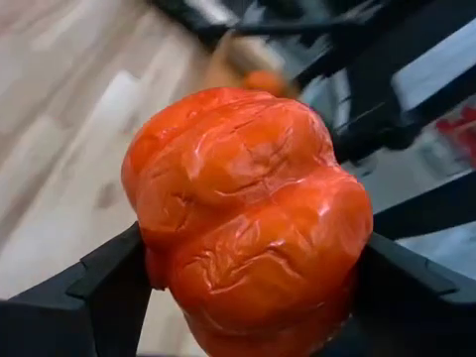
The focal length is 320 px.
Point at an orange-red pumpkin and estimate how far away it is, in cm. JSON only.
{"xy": [252, 207], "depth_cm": 7.8}
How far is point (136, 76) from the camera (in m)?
0.492
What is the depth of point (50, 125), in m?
0.374
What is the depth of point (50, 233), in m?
0.326
